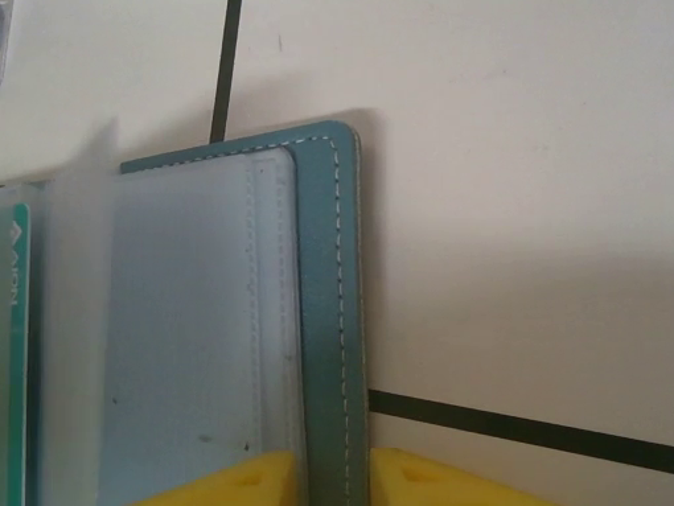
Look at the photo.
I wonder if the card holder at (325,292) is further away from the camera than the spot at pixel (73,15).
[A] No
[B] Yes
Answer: A
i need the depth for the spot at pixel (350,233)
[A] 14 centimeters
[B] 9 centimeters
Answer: B
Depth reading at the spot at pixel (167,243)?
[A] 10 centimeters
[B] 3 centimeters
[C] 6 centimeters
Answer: A
